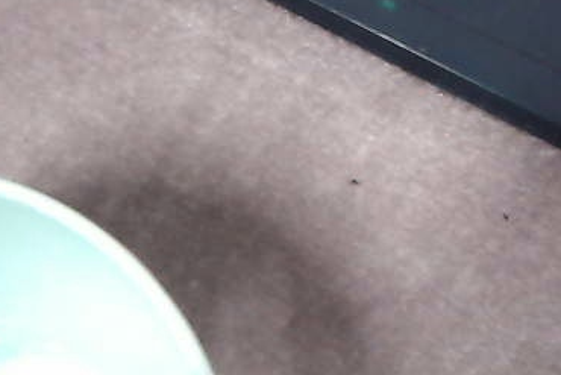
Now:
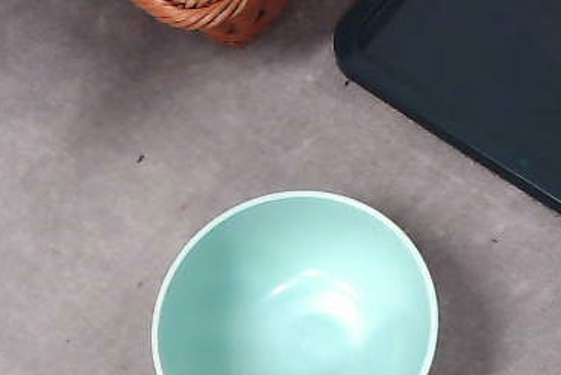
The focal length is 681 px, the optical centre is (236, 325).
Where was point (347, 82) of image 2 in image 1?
out of view
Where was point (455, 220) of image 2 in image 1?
[275, 149]
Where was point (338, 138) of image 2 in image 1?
[24, 4]
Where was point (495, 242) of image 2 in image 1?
[356, 185]
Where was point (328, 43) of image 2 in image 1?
out of view
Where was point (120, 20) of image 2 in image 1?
out of view
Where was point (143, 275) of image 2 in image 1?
out of view
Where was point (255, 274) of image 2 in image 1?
out of view
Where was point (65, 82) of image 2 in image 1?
out of view
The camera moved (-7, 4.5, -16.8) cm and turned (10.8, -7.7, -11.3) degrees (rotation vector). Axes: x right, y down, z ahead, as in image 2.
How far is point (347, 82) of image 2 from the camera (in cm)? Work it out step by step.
Match in image 1: out of view, so can't triangulate
Estimated depth ≈ 37.2 cm
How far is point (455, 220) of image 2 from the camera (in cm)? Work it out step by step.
Match in image 1: (275, 149)
Lens distortion: small
With the camera's turn undone = (275, 149) rotated by (-10.8, 7.7, 11.3) degrees = (386, 298)
Shift in y = 298 - 220 = 78 px
Pixels from centre = 298 - 325 = -27 px
Depth = (focal length * move down - pixels from centre * move ahead) / shift = (681 * 4.5 - (-27) * (-16.8)) / 78 = (3064.5 - 453.6) / 78 = 2610.9 / 78 = 33.5 cm
